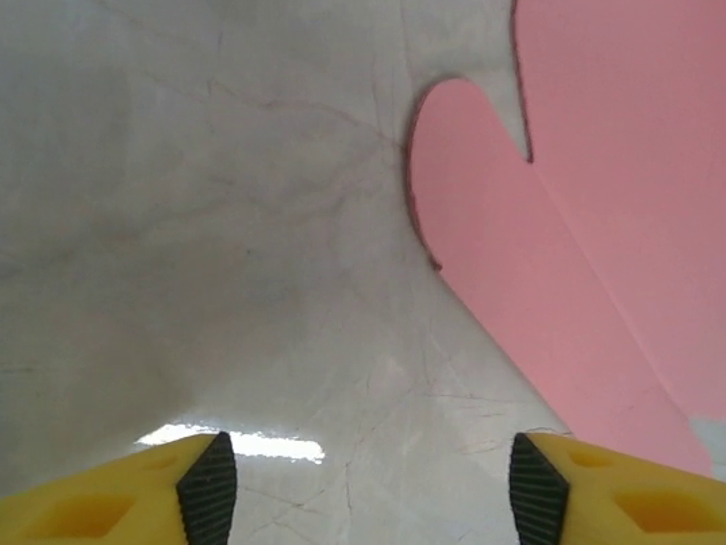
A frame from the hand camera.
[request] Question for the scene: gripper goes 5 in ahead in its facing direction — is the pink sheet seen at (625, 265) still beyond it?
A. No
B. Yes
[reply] A
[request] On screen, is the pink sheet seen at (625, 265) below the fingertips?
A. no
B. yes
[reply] A
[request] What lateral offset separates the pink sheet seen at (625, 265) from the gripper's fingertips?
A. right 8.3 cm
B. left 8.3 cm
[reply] A
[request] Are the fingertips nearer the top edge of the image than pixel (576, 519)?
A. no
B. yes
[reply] B
